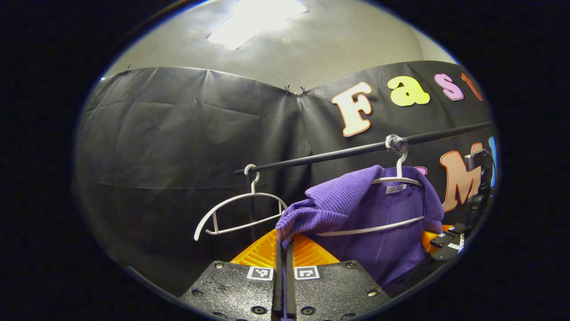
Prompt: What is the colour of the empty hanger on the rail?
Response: White

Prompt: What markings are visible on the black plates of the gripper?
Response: Square black-and-white fiducial-style markers

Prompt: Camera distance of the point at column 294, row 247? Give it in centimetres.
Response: 9.5cm.

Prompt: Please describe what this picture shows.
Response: A robotic gripper is positioned at a purple garment on a white hanger, which hangs from a dark rail beside an empty hanger, in front of a black backdrop decorated with colourful letters.

